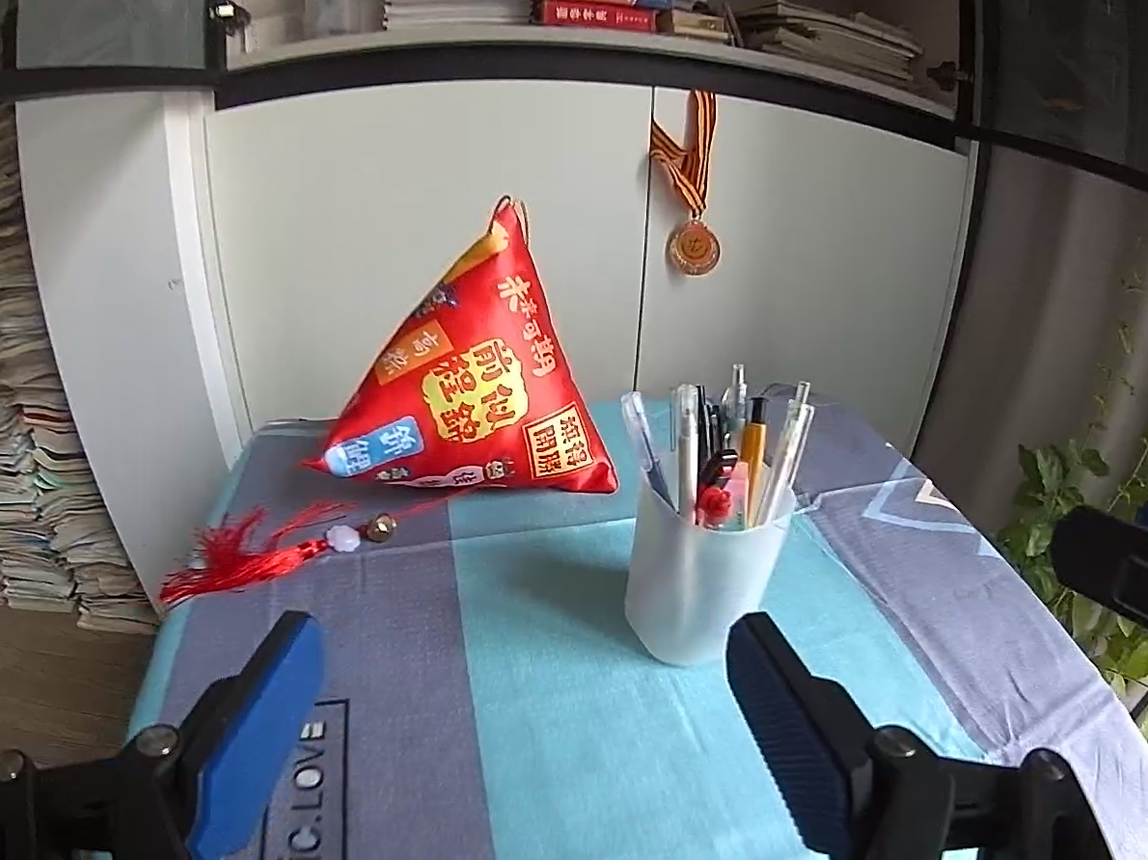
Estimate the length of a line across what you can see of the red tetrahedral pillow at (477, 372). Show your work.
True size ≈ 15.1 cm
Endpoints: (337, 421), (559, 344)
Apparent size = √((559 − 337)² + (421 − 344)²) = 235 px
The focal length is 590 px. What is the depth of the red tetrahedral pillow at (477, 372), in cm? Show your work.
Distance = focal length × true size / apparent size = 590 × 15.1 / 235 = 37.9 cm
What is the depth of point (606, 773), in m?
0.24
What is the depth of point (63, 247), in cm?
50.8
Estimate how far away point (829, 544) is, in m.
0.37
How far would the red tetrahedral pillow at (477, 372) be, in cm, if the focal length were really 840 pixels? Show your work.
Distance = focal length × true size / apparent size = 840 × 15.1 / 235 = 54.0 cm
